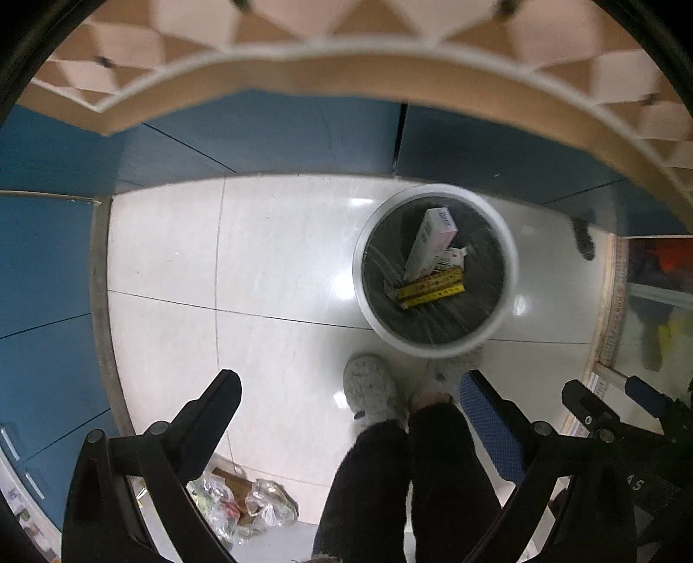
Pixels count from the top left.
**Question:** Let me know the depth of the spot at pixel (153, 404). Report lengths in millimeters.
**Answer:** roughly 771 millimetres

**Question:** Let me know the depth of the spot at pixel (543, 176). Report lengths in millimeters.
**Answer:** roughly 327 millimetres

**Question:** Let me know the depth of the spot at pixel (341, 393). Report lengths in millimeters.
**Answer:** roughly 687 millimetres

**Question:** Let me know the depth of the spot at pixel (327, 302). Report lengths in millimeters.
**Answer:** roughly 658 millimetres

